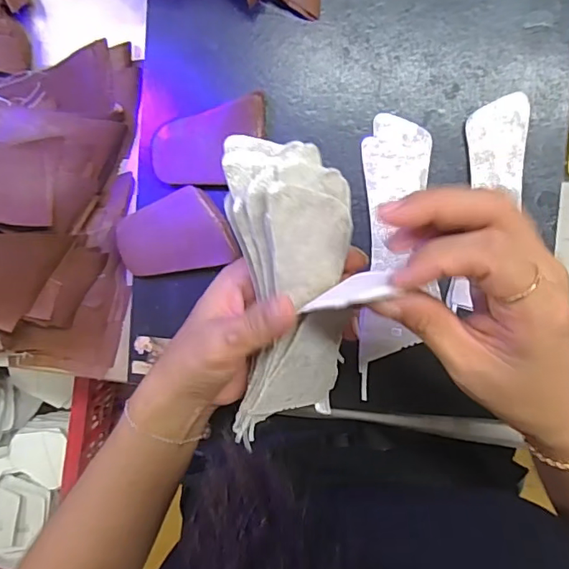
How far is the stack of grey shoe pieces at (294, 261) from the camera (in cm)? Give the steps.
Opposite edges: (236, 135), (249, 448)
Real span ≈ 17.1 cm
Span in the image = √((249 − 236)² + (448 − 135)²) = 313 px
Focal length ≈ 500 px
Depth = focal length × real span ÷ span in the image = 500 × 17.1 ÷ 313 = 27.3 cm
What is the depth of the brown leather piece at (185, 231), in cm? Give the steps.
Opposite edges: (122, 262), (224, 217)
Real span ≈ 8.3 cm
Span in the image = √((224 − 122)² + (262 − 217)²) = 111 px
Depth = focal length × real span ÷ span in the image = 500 × 8.3 ÷ 111 = 37.4 cm
